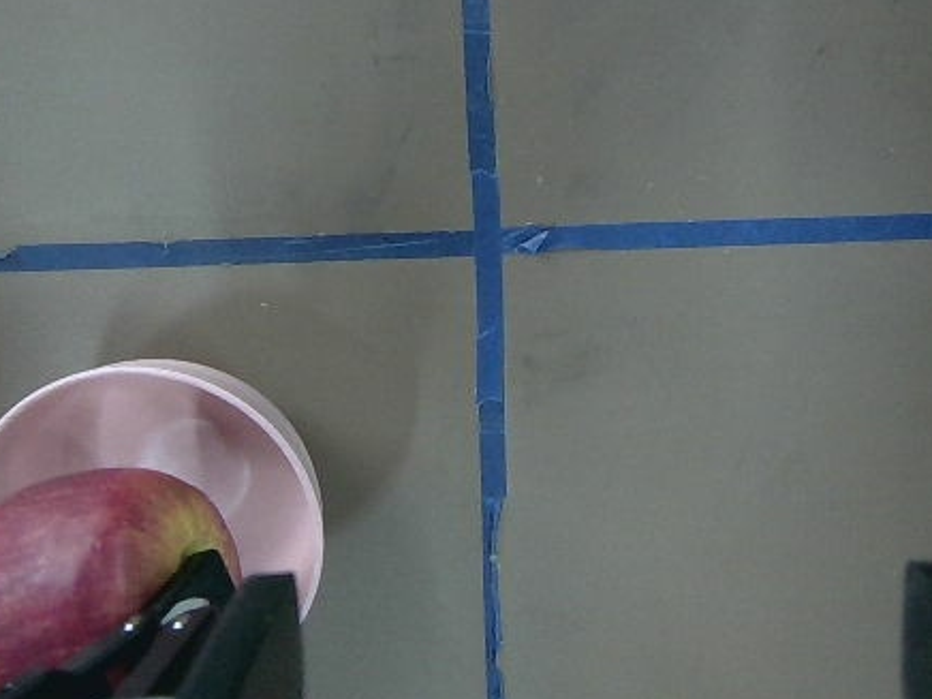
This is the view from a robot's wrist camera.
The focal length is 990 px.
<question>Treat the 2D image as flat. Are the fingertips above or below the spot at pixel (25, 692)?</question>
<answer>In the 2D image, the fingertips are above the spot at pixel (25, 692).</answer>
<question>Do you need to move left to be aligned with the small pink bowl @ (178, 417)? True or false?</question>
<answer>True.</answer>
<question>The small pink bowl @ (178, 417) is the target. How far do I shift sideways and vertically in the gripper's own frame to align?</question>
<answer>It's 5.6 inches left and 1.3 inches down.</answer>
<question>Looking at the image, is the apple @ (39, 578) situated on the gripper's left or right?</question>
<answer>Confirmed: left.</answer>
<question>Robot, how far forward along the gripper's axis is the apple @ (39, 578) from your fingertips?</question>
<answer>Close to 3.8 inches.</answer>
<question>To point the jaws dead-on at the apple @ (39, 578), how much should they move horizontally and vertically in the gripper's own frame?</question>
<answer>Shift 5.5 inches left and 1.7 inches down.</answer>
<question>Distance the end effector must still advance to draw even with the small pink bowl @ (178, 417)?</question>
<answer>About 8.2 inches.</answer>
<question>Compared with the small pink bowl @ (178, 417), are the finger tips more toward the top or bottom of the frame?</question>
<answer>The finger tips are nearer the bottom of the frame than the small pink bowl @ (178, 417).</answer>
